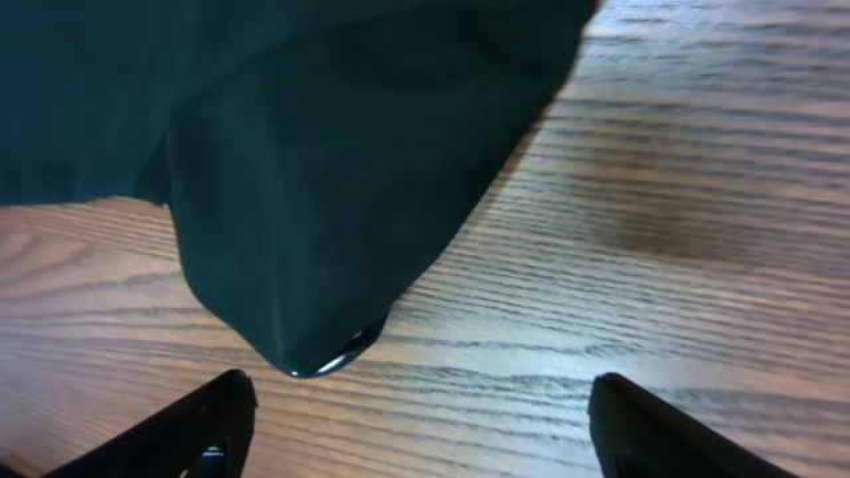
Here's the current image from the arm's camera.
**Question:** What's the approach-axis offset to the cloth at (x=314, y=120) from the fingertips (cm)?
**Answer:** Approx. 7.5 centimeters

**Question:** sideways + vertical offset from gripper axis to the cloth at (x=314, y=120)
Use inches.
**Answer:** 1.4 inches to the left / 1.9 inches up

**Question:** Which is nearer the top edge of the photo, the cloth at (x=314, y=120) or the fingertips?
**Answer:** The cloth at (x=314, y=120)

